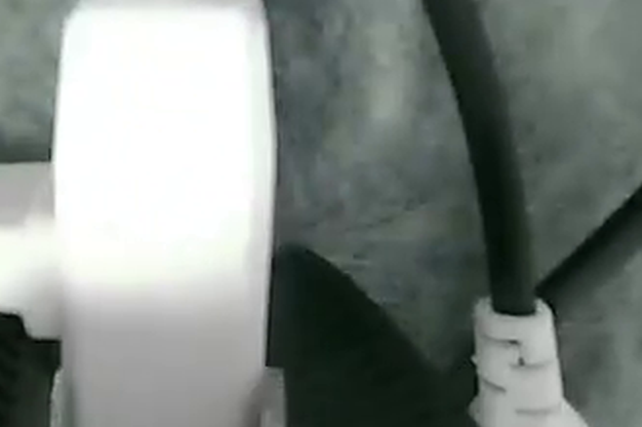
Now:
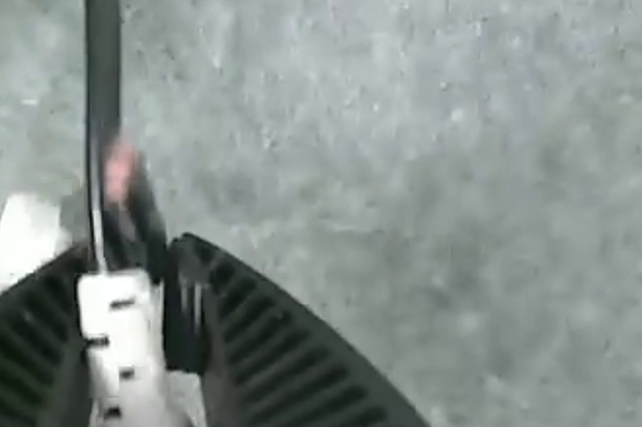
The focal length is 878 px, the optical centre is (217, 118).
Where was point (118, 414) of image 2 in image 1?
moved
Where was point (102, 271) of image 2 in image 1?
moved
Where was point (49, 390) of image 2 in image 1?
on the gripper
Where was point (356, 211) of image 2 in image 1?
out of view
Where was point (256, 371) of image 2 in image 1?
on the gripper
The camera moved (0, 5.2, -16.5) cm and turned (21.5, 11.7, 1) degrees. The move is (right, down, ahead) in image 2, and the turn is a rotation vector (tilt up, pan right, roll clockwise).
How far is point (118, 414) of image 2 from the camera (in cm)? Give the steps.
In image 1: it moved, so can't triangulate
Depth ~ 11.2 cm
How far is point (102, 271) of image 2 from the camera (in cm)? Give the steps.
In image 1: it moved, so can't triangulate
Depth ~ 11.4 cm
